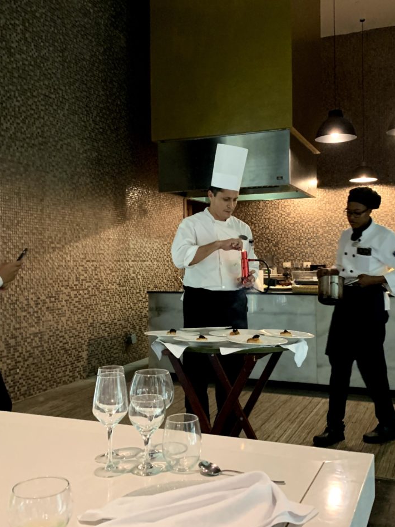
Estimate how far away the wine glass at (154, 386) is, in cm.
109.9
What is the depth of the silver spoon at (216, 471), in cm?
96.7
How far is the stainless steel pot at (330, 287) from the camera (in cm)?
309.2
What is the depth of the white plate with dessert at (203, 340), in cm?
232.2
